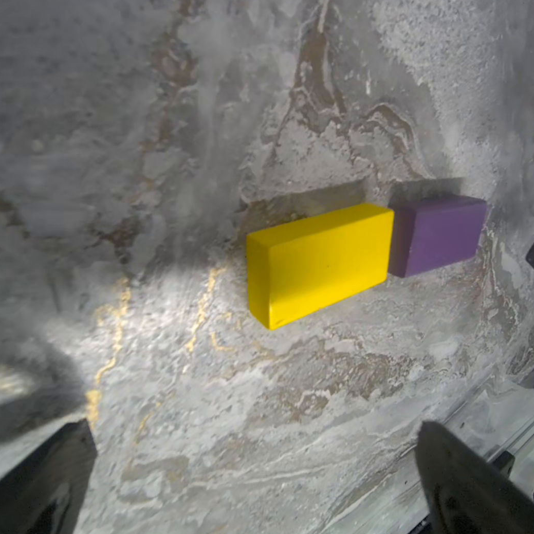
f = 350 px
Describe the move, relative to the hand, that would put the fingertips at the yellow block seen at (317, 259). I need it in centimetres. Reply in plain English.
For the tool tip to get to the yellow block seen at (317, 259), move it 2.2 centimeters right, 3.1 centimeters up and 4.3 centimeters forward.
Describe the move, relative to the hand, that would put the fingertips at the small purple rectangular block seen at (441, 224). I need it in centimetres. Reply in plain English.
For the tool tip to get to the small purple rectangular block seen at (441, 224), move it 8.5 centimeters right, 2.7 centimeters up and 8.2 centimeters forward.
